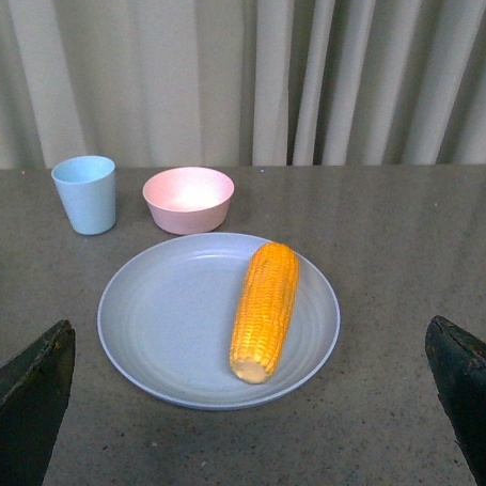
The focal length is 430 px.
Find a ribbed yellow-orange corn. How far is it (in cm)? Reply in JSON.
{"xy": [271, 280], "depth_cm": 39.6}
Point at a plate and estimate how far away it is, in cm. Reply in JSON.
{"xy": [167, 309], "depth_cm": 42.9}
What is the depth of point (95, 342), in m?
0.401
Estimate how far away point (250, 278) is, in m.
0.407
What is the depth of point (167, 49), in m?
0.604
